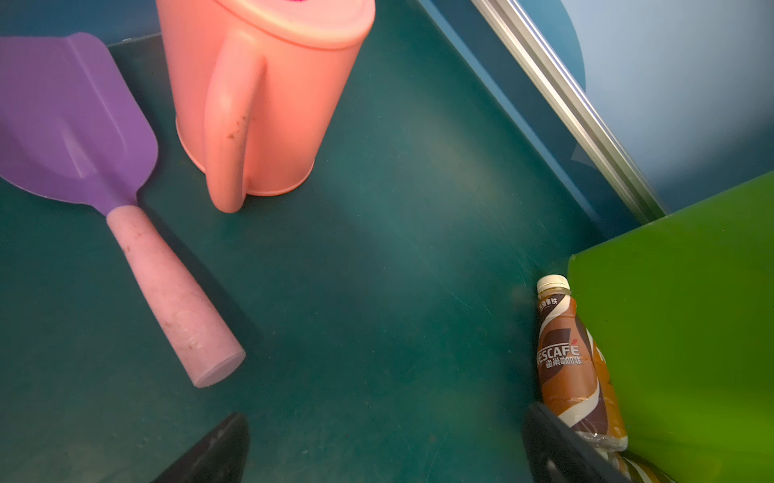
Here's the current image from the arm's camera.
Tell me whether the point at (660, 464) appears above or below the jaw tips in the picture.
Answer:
In the picture, the point at (660, 464) is below the jaw tips.
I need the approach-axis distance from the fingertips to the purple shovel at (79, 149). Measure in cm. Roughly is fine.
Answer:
10 centimeters from the fingertips.
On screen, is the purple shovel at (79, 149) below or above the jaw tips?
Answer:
In the image, the purple shovel at (79, 149) is above the jaw tips.
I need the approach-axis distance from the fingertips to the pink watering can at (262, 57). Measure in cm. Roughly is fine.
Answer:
7 centimeters from the fingertips.
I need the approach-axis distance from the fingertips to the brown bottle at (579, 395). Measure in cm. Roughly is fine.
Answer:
10 centimeters from the fingertips.
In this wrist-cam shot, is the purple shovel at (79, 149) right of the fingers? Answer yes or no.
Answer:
No.
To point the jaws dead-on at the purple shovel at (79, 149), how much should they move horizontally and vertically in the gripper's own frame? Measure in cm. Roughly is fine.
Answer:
Go 17 centimeters to the left and 8 centimeters up.
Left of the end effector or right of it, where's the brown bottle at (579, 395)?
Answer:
Should be right.
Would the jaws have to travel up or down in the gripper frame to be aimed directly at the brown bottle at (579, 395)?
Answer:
In gripper coordinates, pointing straight at the brown bottle at (579, 395) requires the gripper to move down.
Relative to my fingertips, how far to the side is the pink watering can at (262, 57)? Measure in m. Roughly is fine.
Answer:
Probably 0.05 meters to the left.
